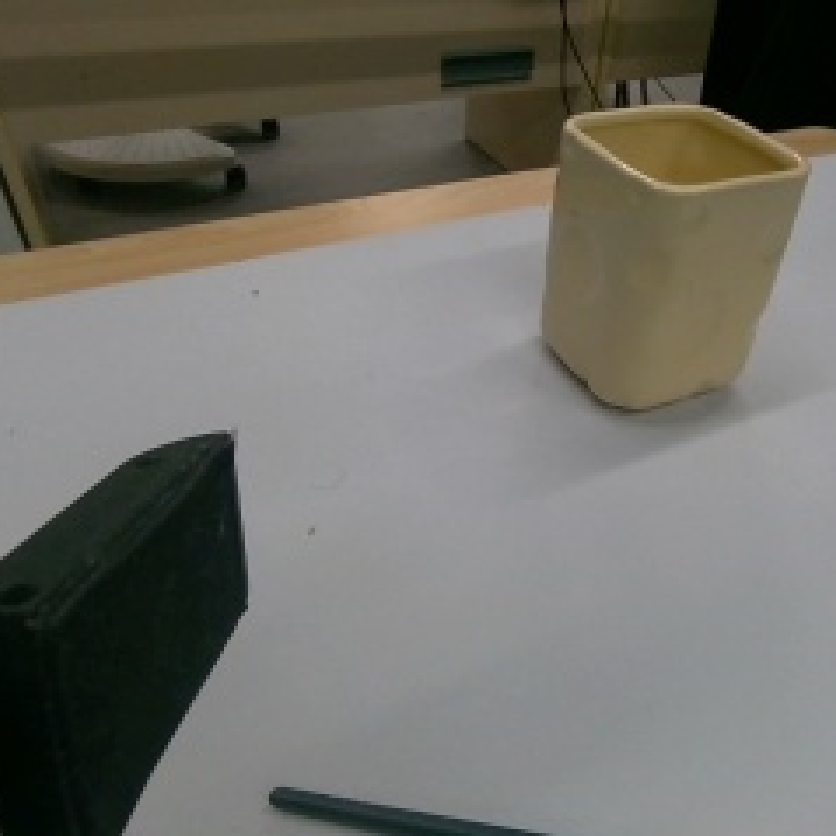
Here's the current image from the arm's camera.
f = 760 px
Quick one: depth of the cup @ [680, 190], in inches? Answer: 10.6 inches.
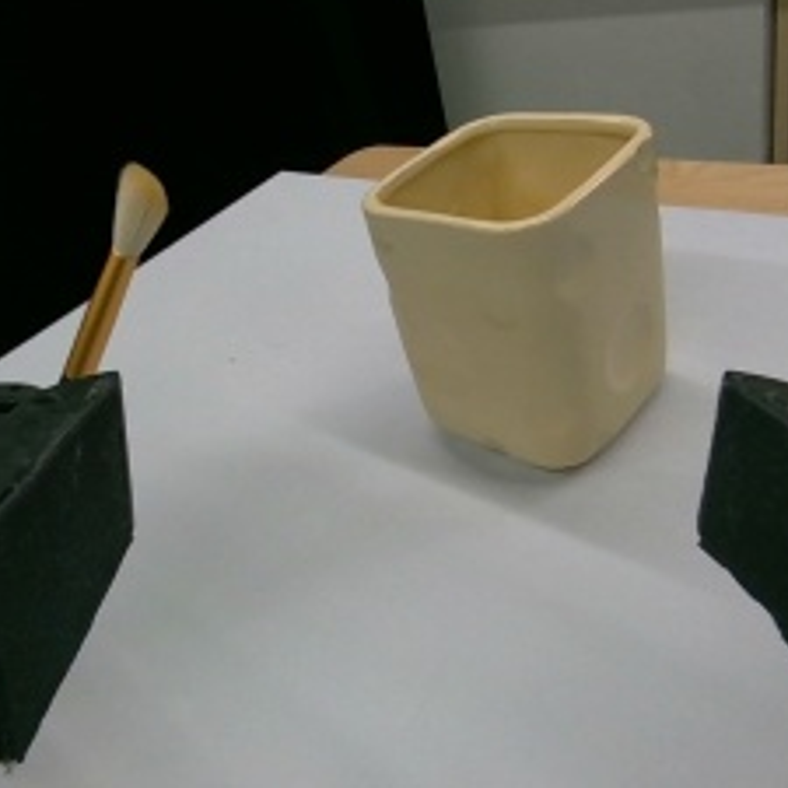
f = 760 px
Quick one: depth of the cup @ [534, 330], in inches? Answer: 9.6 inches.
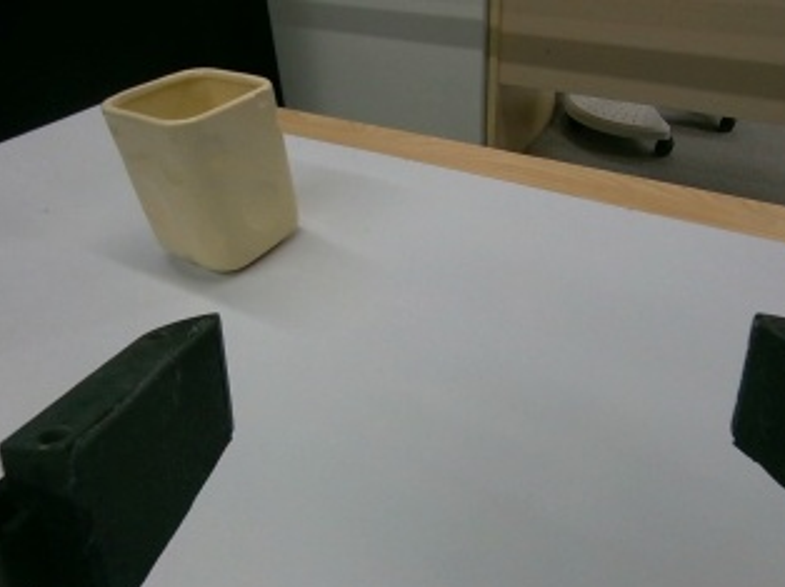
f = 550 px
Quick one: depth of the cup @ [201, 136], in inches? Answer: 11.9 inches.
